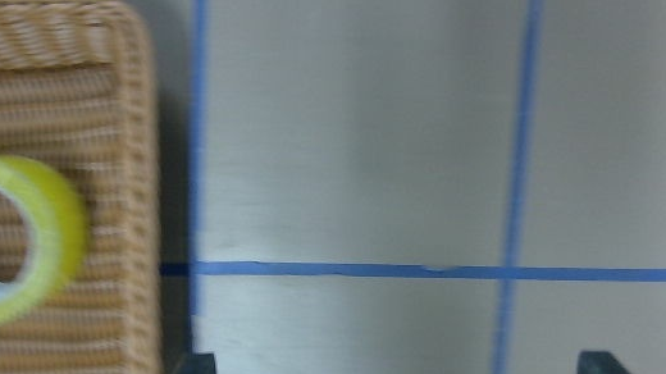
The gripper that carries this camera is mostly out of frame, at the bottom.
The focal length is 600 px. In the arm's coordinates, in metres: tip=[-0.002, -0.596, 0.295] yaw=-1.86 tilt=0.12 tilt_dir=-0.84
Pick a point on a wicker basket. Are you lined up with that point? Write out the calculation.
Wicker basket: at (44, 73)
Where the gripper would land: (353, 233)
Gap right in the image ≈ -0.212 m
Gap up in the image ≈ 0.117 m
Image right, in the arm's axes = (cos(yaw), sin(yaw)) = (cos(-1.86), sin(-1.86)) = (-0.285, -0.958)
Image up, in the arm's axes = (-sin(yaw), cos(yaw)) = (0.958, -0.285)
Move = gap right * image right + gap up * image up = -0.212 * (-0.285, -0.958) + 0.117 * (0.958, -0.285) = (0.173, 0.170) m
New position = tip + move = (-0.002, -0.596) + (0.173, 0.170) = (0.171, -0.426) m
Length of the move = sqrt(0.173^2 + 0.170^2) = 0.243 m
Lined up (within 0.02 m)? 0.243 >= 0.02, so no
